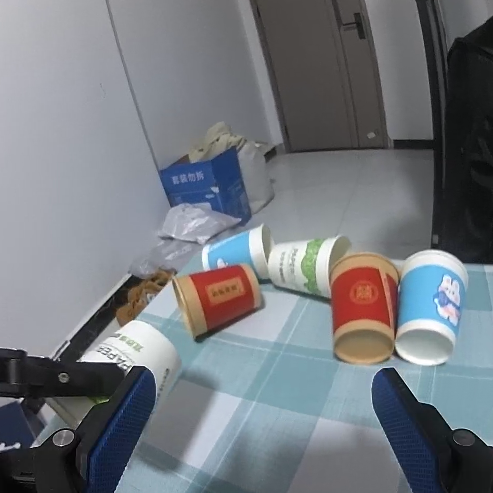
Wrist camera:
Q1. An arm moving in from the image's left side grabs the first object it reaches horizontally. Which is it, the blue cup at pixel (434, 277) or the red cup at pixel (215, 298)?
A1. The red cup.

Q2. An arrow drawn on the photo from the blue cup at pixel (434, 277) to the red cup at pixel (215, 298) points which way horizontally, left or right?
A2. Left.

